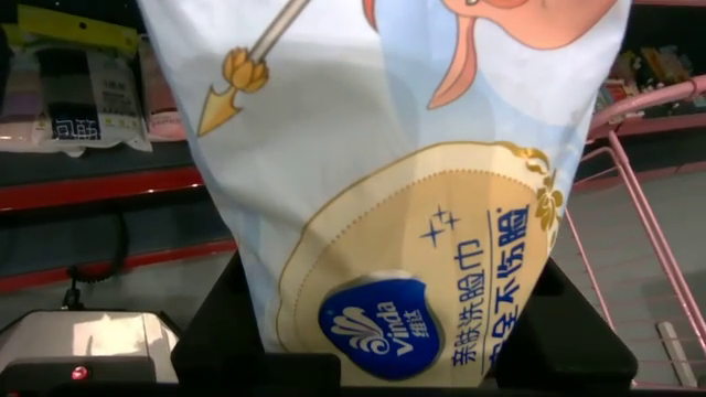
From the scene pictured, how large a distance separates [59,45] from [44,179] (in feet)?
0.70

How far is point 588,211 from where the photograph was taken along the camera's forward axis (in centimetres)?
138.2

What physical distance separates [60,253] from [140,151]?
1.619ft

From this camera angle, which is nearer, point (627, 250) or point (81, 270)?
point (81, 270)

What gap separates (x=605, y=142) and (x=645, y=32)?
0.73 meters

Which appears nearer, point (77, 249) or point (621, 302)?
point (77, 249)

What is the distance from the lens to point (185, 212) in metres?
0.96

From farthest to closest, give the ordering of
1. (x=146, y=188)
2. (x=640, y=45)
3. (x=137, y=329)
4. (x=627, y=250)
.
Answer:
(x=627, y=250), (x=640, y=45), (x=137, y=329), (x=146, y=188)

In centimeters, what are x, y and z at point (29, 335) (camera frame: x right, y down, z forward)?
(-67.5, 28.5, 74.6)

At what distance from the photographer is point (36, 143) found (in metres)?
0.55

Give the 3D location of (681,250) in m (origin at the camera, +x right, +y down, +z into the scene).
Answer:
(1.314, 0.206, 1.435)

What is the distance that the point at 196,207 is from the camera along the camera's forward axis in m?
0.97

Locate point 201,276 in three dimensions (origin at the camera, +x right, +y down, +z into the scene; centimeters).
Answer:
(-40.9, 20.8, 97.1)

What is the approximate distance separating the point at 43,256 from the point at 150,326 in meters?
0.34

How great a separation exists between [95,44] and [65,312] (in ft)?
1.86

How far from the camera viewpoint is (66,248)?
87.7cm

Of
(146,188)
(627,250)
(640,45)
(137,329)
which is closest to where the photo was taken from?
(146,188)

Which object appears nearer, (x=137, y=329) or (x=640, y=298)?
(x=137, y=329)

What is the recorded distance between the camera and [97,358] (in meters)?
0.76

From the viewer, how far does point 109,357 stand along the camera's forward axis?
0.77 m

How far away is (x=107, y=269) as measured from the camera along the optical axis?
895mm

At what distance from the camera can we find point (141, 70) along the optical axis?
0.63 metres

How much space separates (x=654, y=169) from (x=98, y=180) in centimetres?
179.8
